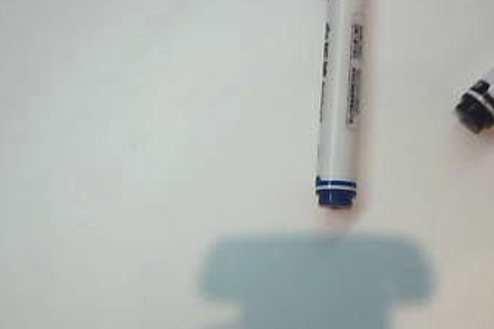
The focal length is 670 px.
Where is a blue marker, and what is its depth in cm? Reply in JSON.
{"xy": [341, 105], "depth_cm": 25.2}
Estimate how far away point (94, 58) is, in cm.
30.0
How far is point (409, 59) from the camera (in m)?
0.258
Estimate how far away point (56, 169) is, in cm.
30.1
